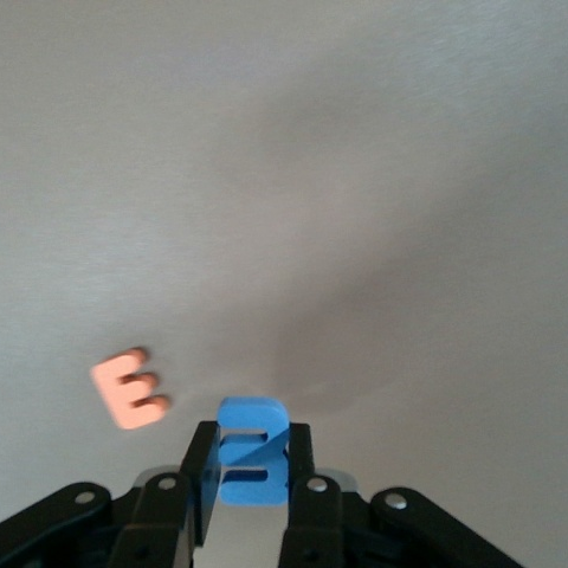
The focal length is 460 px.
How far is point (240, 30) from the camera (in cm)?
17.0
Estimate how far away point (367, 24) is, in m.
0.169
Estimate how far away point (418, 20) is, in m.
0.168
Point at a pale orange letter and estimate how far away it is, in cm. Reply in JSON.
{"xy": [130, 392], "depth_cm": 19.3}
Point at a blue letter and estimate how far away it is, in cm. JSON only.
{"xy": [250, 454], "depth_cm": 15.1}
